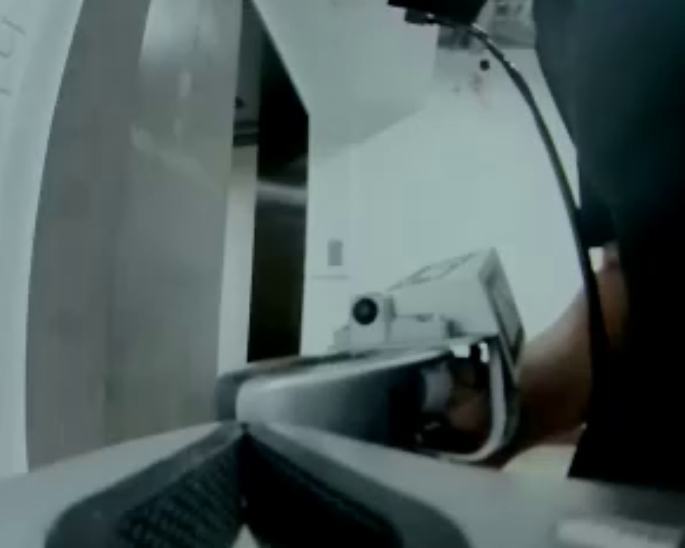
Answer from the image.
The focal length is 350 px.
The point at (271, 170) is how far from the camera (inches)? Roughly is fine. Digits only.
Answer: 112
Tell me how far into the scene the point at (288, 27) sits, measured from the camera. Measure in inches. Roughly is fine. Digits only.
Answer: 69
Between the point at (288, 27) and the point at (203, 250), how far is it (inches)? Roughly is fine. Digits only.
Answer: 68
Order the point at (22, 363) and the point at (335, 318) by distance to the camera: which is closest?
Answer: point at (22, 363)
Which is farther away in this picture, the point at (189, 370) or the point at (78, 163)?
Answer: point at (189, 370)
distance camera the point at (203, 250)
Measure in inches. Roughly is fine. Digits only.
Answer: 27
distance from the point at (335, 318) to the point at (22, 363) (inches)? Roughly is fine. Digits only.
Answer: 111
